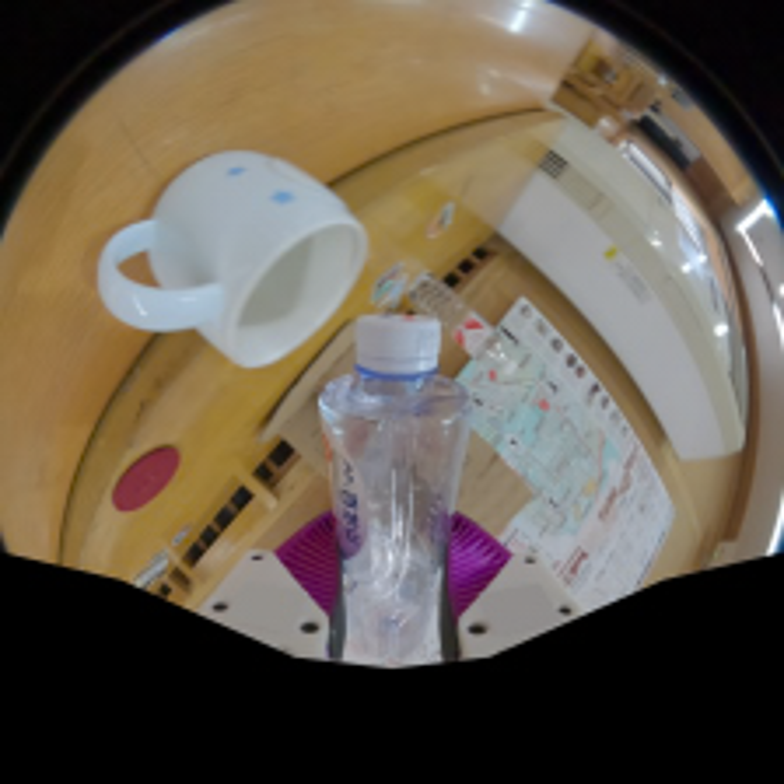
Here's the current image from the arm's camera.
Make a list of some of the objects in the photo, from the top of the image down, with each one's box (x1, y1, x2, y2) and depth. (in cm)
white mug: [98, 150, 368, 368], 8.5 cm
paper map: [458, 298, 676, 612], 72.6 cm

